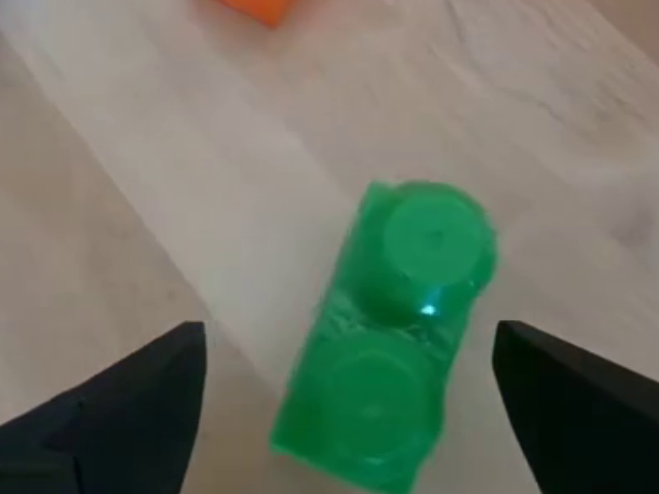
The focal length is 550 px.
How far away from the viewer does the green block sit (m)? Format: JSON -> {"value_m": 0.103}
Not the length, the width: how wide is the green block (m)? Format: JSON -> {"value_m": 0.030}
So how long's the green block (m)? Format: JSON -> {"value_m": 0.060}
